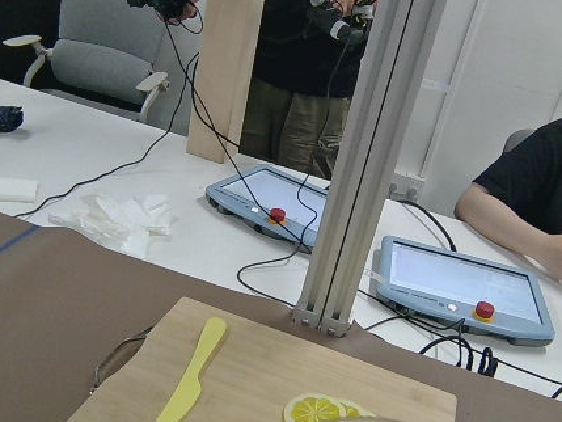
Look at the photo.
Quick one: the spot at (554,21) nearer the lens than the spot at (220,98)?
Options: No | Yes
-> No
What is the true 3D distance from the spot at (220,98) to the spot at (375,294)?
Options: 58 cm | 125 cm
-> 58 cm
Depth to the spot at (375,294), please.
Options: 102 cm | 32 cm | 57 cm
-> 102 cm
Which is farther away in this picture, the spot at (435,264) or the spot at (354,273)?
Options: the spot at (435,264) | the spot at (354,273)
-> the spot at (435,264)
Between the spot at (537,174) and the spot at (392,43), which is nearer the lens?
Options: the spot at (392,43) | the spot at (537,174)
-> the spot at (392,43)
